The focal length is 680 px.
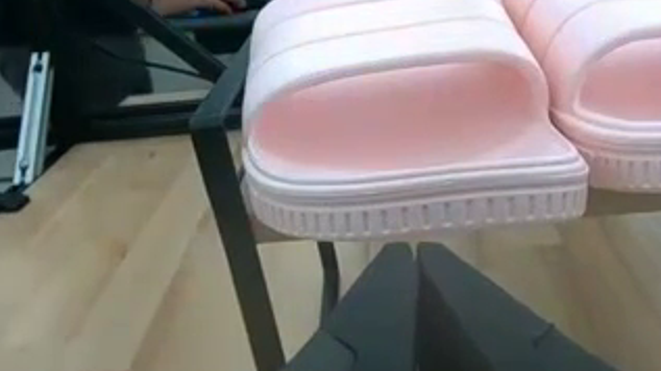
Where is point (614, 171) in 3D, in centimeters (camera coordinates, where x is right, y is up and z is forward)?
(7.9, 0.4, 18.6)

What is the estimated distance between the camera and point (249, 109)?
196 mm

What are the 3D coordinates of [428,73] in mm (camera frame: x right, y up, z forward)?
(29, 33, 198)

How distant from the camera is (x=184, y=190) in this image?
634mm

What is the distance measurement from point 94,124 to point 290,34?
637 mm

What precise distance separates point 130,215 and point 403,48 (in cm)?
44.5

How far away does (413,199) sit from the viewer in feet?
0.594

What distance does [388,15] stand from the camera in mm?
226

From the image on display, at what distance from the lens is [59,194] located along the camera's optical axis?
66.6cm

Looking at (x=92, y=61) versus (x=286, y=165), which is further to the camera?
(x=92, y=61)

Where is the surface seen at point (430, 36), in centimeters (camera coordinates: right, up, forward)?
(3.1, 4.7, 20.9)

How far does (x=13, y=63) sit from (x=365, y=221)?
780mm

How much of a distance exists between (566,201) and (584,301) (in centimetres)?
25.4

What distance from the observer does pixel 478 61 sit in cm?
19.9

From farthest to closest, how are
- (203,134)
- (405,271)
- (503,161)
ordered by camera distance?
(203,134), (503,161), (405,271)

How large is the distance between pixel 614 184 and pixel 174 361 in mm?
290

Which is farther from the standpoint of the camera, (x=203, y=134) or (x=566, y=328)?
(x=566, y=328)

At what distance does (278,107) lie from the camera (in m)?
0.199

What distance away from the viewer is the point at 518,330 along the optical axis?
0.244 feet

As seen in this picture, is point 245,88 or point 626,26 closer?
point 626,26

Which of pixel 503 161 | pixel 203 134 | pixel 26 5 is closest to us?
pixel 503 161

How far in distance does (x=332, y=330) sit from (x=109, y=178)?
2.152 ft

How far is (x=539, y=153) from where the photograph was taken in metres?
0.187
